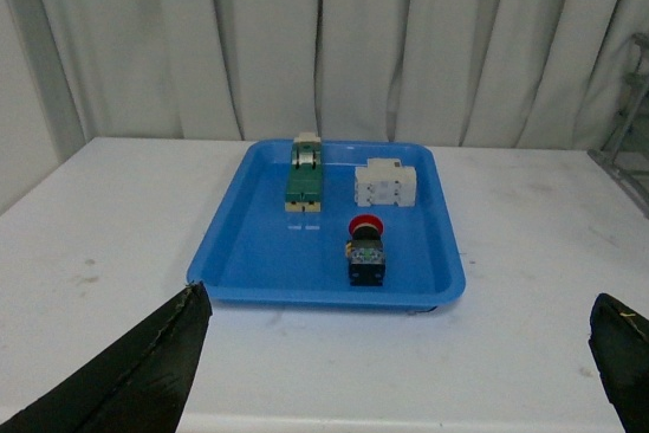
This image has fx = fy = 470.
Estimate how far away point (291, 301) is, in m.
0.43
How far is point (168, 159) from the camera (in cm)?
70.6
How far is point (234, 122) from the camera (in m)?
0.74
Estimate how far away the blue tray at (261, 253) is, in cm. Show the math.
Real size ≈ 26.0 cm
Opposite edges: (214, 218), (450, 229)
Apparent size = √((450 − 214)² + (229 − 218)²) = 236 px
Depth = focal length × real size ÷ apparent size = 470 × 26.0 ÷ 236 = 51.8 cm
